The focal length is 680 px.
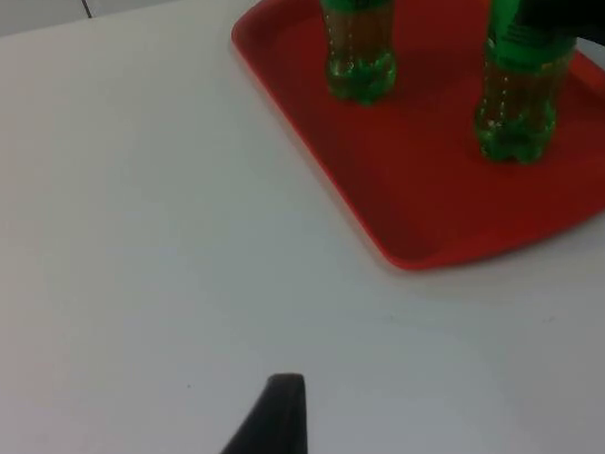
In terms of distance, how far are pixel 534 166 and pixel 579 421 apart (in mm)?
207

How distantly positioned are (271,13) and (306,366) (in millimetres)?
374

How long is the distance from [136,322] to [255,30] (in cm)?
32.1

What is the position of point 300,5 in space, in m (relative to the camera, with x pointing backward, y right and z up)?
(-0.673, -0.001, 0.217)

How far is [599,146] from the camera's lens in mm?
534

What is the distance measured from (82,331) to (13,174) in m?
0.178

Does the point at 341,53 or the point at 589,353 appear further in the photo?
the point at 341,53

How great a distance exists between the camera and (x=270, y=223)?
0.518m

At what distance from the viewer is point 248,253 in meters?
0.502

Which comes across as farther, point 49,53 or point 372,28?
point 49,53

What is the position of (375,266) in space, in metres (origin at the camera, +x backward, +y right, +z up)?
(-0.484, 0.052, -0.028)

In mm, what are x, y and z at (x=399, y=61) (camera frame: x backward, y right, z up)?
(-625, 89, 151)

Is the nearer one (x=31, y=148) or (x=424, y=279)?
(x=424, y=279)

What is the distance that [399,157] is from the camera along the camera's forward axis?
21.53 inches

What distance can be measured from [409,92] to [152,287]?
0.910 ft

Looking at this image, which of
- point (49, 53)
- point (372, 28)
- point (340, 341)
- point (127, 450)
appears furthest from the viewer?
point (49, 53)

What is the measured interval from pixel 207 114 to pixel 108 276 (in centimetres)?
18.0

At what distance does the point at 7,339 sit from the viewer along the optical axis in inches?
18.62

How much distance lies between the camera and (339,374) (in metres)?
0.433

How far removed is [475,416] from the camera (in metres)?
0.407

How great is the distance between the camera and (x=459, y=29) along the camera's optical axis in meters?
0.648

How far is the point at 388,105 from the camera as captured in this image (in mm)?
589

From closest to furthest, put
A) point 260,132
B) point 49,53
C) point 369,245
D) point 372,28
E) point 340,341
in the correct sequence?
point 340,341, point 369,245, point 372,28, point 260,132, point 49,53
